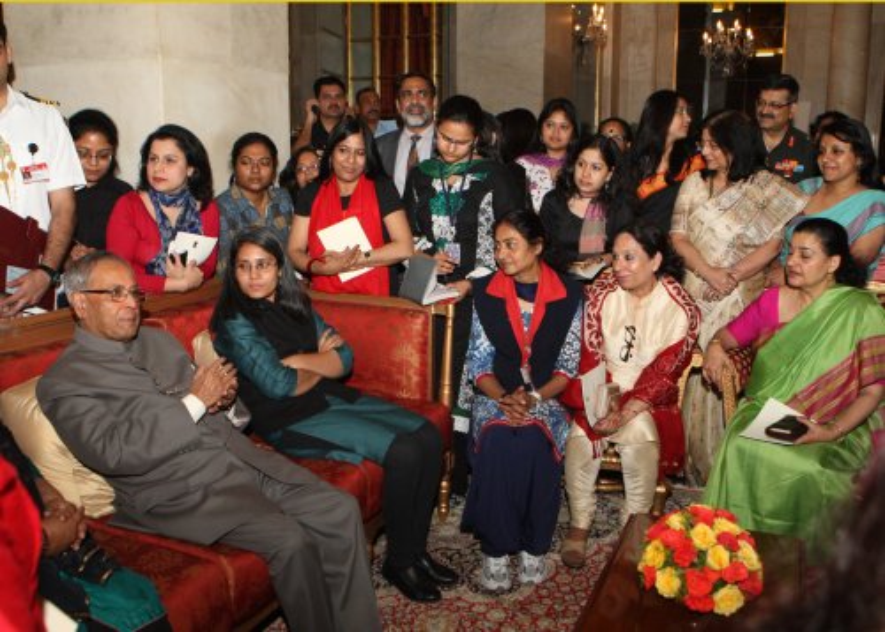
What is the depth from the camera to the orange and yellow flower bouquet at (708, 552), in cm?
204.1
